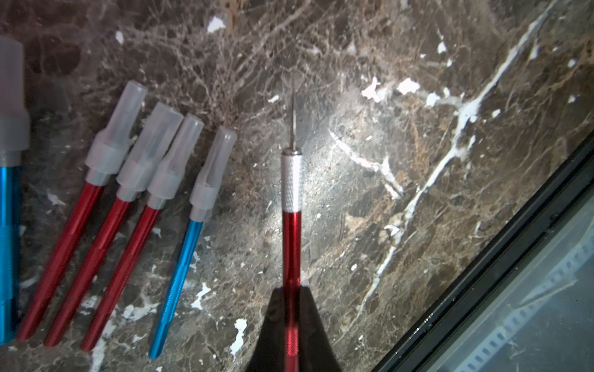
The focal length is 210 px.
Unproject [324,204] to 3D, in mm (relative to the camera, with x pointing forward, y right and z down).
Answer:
(137, 22, 14)

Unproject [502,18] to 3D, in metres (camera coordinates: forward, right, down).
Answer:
(0.129, 0.131, -0.094)

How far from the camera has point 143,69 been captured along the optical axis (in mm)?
96

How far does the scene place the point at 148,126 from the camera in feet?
0.319

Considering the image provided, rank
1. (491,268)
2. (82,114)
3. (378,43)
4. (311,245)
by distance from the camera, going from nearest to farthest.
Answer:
1. (82,114)
2. (378,43)
3. (311,245)
4. (491,268)

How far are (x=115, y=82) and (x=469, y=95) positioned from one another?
20.5cm

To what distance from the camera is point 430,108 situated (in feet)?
0.442

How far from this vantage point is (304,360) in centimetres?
6.0

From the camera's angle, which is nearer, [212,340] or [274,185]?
[274,185]

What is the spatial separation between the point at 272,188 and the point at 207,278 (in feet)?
0.226

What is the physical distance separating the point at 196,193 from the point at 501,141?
0.705 ft

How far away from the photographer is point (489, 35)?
5.11 inches

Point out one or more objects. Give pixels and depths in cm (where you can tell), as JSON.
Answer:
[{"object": "table", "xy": [417, 257], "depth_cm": 17.0}, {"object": "red knife", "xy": [291, 245]}]

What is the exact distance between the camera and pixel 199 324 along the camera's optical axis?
141 millimetres

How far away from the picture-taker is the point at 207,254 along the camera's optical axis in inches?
5.07

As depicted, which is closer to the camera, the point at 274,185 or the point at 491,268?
the point at 274,185

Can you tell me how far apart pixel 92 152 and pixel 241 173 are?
6.7 cm

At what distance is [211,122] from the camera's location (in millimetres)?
109
